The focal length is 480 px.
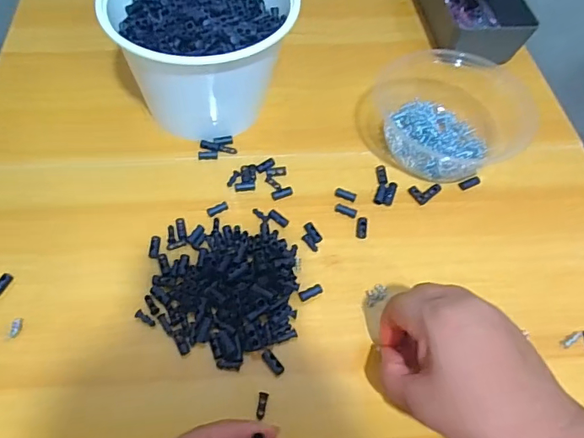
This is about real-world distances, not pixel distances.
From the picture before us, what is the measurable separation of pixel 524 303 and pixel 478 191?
4.33 inches

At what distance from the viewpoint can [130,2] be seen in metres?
0.424

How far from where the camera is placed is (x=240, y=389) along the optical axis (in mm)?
333

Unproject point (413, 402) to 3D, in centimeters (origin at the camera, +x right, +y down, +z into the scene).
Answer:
(7.1, 10.8, 28.8)

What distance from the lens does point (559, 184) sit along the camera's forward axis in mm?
464

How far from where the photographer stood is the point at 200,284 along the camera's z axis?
36.5cm

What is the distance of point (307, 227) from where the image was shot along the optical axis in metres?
0.407

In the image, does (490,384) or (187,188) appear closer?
(490,384)

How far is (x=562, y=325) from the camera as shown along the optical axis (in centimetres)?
38.1

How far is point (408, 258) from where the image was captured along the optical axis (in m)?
0.401

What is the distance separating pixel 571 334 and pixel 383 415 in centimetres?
16.1

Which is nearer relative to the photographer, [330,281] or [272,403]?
[272,403]

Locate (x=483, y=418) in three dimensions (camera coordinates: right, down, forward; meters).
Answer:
(0.100, 0.104, 0.260)

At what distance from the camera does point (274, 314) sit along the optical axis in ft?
1.178

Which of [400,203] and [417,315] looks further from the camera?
[400,203]

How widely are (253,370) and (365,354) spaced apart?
0.268ft

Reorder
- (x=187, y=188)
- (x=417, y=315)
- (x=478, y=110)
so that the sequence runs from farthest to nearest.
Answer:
1. (x=478, y=110)
2. (x=187, y=188)
3. (x=417, y=315)

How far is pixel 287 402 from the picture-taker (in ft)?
1.089

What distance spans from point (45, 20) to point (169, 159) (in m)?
0.252

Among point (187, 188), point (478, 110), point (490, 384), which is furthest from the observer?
point (478, 110)

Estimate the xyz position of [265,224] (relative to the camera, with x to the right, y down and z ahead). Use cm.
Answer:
(-2.3, 0.4, 40.7)

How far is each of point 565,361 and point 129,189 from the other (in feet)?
1.234

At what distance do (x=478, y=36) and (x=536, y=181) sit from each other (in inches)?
6.50
